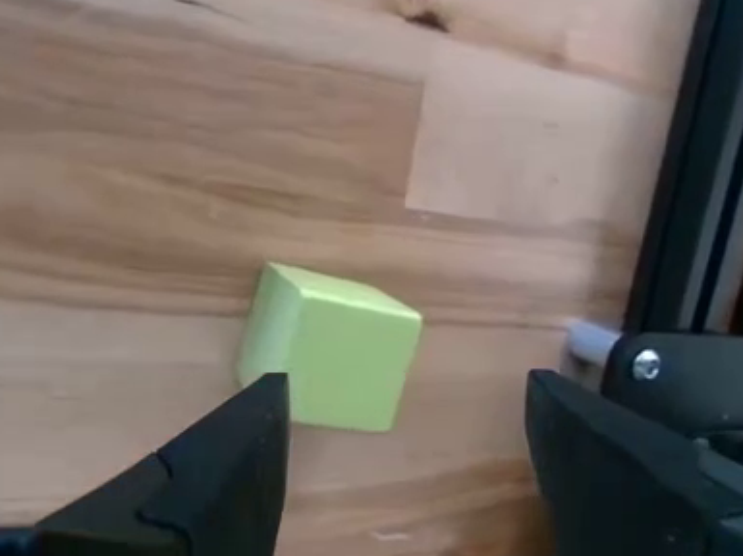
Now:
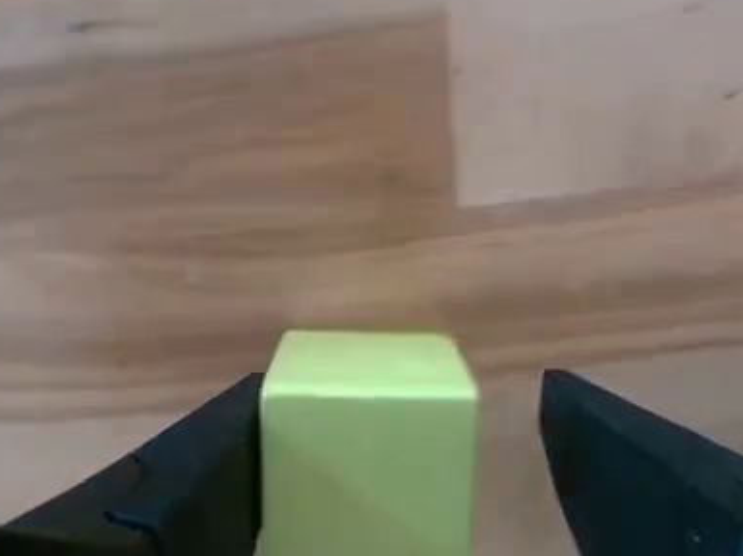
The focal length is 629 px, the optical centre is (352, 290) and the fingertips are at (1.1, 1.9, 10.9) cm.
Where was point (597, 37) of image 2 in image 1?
[501, 126]
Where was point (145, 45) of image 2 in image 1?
[227, 31]
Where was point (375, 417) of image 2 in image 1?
[362, 321]
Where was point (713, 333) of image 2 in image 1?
[512, 318]
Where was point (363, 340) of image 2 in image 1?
[327, 278]
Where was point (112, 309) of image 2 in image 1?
[142, 224]
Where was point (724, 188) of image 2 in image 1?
[539, 233]
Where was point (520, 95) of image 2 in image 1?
[453, 147]
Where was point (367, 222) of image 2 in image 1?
[346, 203]
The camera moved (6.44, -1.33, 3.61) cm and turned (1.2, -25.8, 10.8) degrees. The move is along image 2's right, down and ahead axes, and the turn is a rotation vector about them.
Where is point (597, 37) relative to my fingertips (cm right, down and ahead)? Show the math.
Match in image 1: (501, 126)
Lens distortion: small
Without the rotation = (501, 126) rotated by (-1.2, 25.8, -10.8) degrees = (814, 42)
Shift in x = 814 - 597 = 217 px
Pixels from centre = 814 - 352 = 462 px
Depth = (focal length * move right - pixels from centre * move ahead) / shift = (629 * 6.44 - 462 * 3.61) / 217 = (4050.76 - 1667.82) / 217 = 2382.94 / 217 = 11.0 cm
Right of the camera = (x - centre x) * depth / focal length = (597 - 352) * 11.0 / 629 = 4.3 cm
Down from the camera = (y - centre y) * depth / focal length = (37 - 290) * 11.0 / 629 = -4.4 cm
Offset = (right, down, depth) - fingertips = (4.3, -4.4, 11.0) - (1.1, 1.9, 10.9) = (3.2, -6.3, 0.1) cm
Between the fingers? no
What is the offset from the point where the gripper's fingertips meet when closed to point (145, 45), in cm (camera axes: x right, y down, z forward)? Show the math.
Match in image 1: (227, 31)
Lens distortion: small
Without the rotation = (227, 31) rotated by (-1.2, 25.8, -10.8) degrees = (468, 48)
Shift in x = 468 - 145 = 323 px
Pixels from centre = 468 - 352 = 116 px
Depth = (focal length * move right - pixels from centre * move ahead) / shift = (629 * 6.44 - 116 * 3.61) / 323 = (4050.76 - 418.76) / 323 = 3632 / 323 = 11.2 cm
Right of the camera = (x - centre x) * depth / focal length = (145 - 352) * 11.2 / 629 = -3.7 cm
Down from the camera = (y - centre y) * depth / focal length = (45 - 290) * 11.2 / 629 = -4.4 cm
Offset = (right, down, depth) - fingertips = (-3.7, -4.4, 11.2) - (1.1, 1.9, 10.9) = (-4.8, -6.3, 0.3) cm
Between the fingers? no
